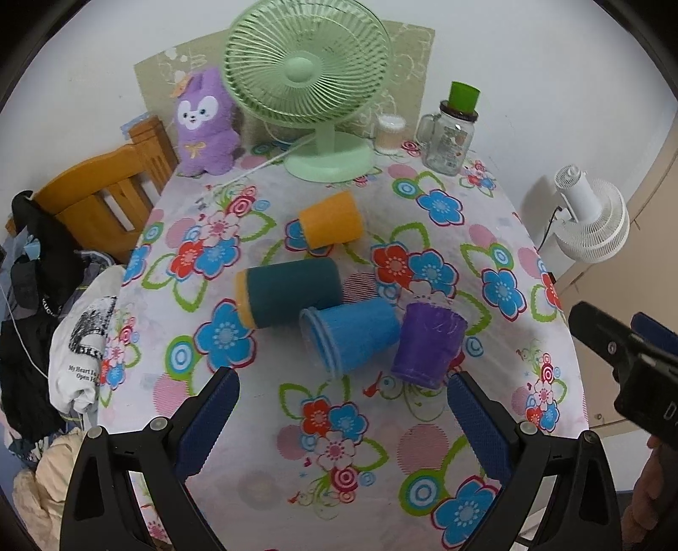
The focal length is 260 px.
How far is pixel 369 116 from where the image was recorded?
0.461 m

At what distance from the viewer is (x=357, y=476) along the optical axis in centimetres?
21.7

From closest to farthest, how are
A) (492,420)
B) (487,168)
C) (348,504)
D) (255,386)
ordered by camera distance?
(492,420)
(348,504)
(255,386)
(487,168)

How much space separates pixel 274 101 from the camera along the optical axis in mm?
258

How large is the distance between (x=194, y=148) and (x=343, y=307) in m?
0.422

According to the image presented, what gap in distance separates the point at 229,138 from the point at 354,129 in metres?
0.269

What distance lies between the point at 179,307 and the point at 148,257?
0.133m

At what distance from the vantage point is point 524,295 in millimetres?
321

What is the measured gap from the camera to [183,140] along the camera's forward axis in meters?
0.364

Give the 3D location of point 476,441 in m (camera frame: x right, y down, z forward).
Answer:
(0.053, 0.057, 0.080)

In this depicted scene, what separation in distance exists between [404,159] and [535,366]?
0.440m

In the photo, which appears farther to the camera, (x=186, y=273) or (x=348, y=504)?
(x=186, y=273)

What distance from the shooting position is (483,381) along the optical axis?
0.865ft

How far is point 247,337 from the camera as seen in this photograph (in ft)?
0.943

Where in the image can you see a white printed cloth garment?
(83, 339)

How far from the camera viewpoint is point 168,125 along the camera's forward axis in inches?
15.39

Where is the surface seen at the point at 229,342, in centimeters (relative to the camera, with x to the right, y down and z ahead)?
(-13.2, 5.5, 28.3)

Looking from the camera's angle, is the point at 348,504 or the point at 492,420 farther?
the point at 348,504
